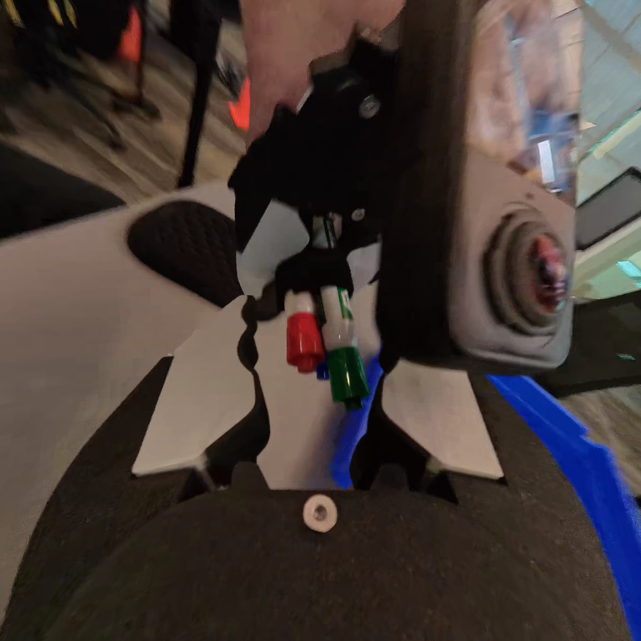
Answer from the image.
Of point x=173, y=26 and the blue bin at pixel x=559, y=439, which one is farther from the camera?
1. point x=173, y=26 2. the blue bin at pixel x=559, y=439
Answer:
1
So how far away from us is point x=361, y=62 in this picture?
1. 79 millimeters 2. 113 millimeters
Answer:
1
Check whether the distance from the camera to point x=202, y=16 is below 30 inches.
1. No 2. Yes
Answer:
2
